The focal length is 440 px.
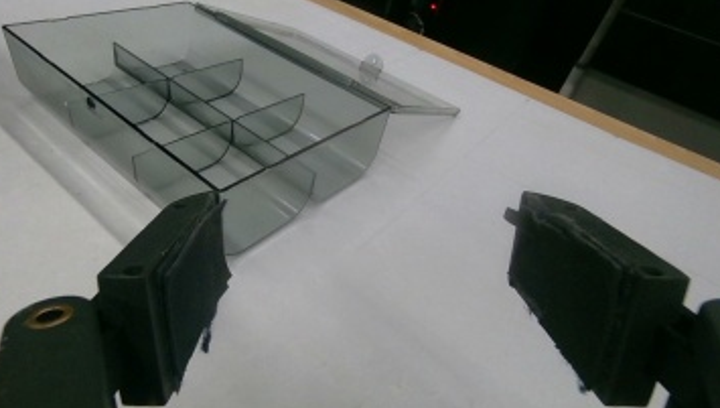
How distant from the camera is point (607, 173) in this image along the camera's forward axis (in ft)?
1.114

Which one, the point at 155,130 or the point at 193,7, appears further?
the point at 193,7

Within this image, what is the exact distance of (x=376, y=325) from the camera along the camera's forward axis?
0.624ft

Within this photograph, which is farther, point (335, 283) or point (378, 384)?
point (335, 283)

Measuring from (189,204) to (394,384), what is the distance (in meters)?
0.116

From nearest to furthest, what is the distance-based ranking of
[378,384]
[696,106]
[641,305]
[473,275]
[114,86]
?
1. [641,305]
2. [378,384]
3. [473,275]
4. [114,86]
5. [696,106]

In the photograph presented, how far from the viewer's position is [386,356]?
0.590 ft

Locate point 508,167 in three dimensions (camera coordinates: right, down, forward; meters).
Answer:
(0.103, -0.026, 0.316)

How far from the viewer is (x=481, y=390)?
178 millimetres

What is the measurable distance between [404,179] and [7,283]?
207 millimetres

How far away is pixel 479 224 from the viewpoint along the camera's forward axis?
259 mm

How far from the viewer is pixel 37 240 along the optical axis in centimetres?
18.3

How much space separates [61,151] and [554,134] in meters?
0.352

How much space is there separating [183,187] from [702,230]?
1.081 feet

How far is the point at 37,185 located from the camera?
0.206 metres

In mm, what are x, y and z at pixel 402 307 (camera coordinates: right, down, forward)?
(19, 47, 200)

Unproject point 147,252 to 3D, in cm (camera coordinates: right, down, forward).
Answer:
(-3.6, 0.8, 7.2)

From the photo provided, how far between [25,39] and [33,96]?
1.44 inches

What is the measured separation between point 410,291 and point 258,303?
7.1 cm

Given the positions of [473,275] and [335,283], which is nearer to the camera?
[335,283]

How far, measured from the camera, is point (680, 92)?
4.748 ft

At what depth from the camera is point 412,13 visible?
6.363 ft

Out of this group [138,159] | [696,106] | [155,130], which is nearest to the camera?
[138,159]
